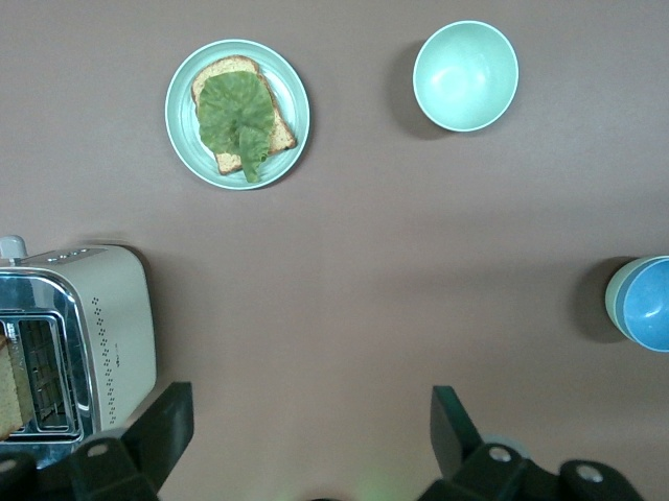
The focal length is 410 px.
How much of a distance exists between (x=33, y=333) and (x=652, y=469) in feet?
3.121

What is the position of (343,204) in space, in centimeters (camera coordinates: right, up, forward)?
(0.8, 7.5, 60.1)

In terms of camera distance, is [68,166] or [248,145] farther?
[68,166]

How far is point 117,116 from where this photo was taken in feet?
1.897

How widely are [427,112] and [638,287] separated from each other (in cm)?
41.7

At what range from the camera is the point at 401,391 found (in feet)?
2.162

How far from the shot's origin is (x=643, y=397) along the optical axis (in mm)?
657

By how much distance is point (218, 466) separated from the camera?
689 millimetres

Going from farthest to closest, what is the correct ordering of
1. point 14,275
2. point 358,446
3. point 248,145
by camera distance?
point 358,446, point 248,145, point 14,275

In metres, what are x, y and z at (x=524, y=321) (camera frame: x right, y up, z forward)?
(0.293, -0.106, 0.635)

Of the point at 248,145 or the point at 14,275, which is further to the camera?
the point at 248,145

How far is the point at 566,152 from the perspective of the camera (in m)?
0.586

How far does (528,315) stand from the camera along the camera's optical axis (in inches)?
24.92

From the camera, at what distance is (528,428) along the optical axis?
2.197ft

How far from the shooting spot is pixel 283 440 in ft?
2.225

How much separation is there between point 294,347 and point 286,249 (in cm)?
15.7

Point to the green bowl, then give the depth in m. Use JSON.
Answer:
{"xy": [613, 299], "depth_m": 0.592}

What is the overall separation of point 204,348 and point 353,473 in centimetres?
33.2
